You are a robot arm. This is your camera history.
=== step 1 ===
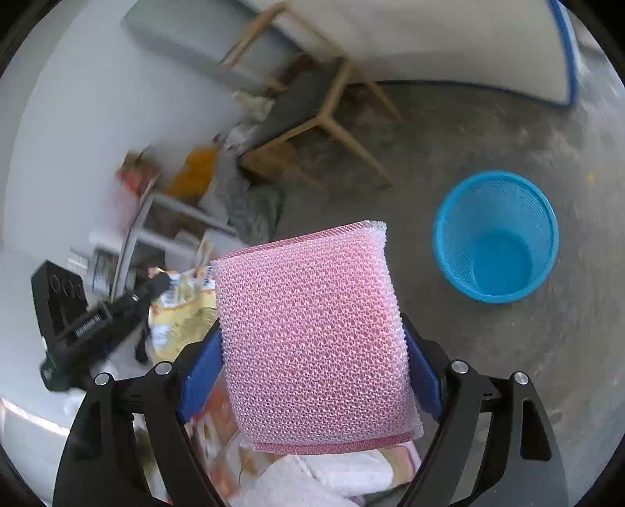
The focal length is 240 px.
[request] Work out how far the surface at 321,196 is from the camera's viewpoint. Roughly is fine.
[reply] 110 cm
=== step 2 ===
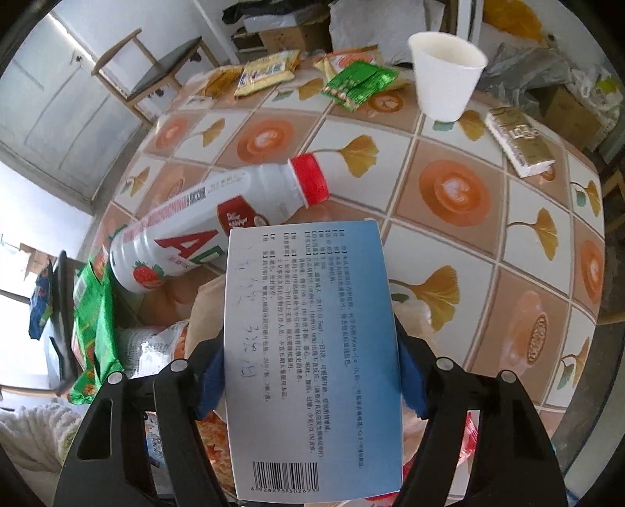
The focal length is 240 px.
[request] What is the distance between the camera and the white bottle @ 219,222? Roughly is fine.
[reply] 15 cm
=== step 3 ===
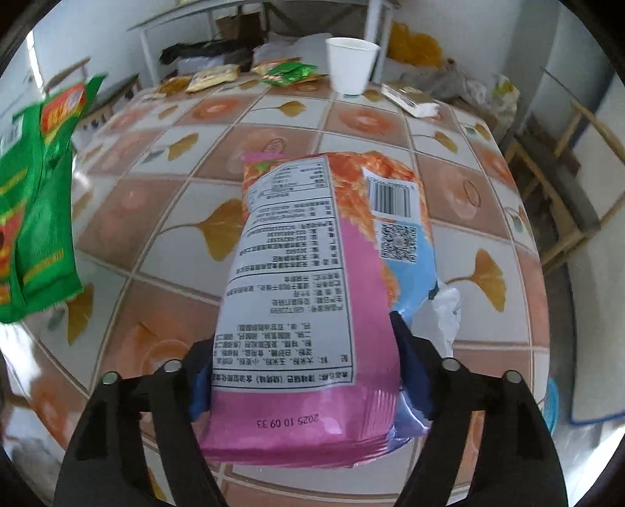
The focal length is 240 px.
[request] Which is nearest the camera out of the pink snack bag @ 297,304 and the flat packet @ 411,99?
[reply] the pink snack bag
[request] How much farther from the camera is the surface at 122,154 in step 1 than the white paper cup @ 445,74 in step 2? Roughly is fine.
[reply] 140 cm
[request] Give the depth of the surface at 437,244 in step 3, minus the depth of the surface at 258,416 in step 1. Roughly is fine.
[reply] 7 cm
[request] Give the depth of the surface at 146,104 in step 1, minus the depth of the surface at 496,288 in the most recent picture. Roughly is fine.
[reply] 127 cm
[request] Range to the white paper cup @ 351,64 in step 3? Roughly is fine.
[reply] 25 cm
